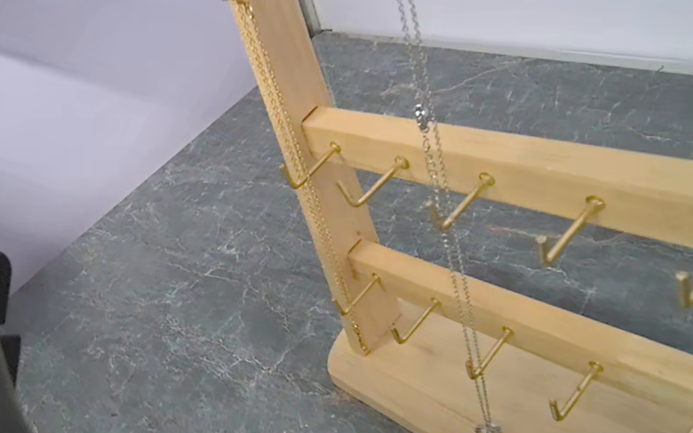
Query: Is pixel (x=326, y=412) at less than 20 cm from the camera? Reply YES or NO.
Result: NO
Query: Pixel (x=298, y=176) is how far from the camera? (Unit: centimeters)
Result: approx. 30.9 cm
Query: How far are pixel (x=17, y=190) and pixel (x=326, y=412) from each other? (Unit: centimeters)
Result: approx. 47.2 cm
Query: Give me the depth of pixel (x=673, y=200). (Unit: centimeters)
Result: approx. 22.2 cm
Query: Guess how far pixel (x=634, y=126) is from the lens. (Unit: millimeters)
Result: approx. 537 mm
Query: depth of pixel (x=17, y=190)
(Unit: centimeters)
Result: approx. 64.9 cm
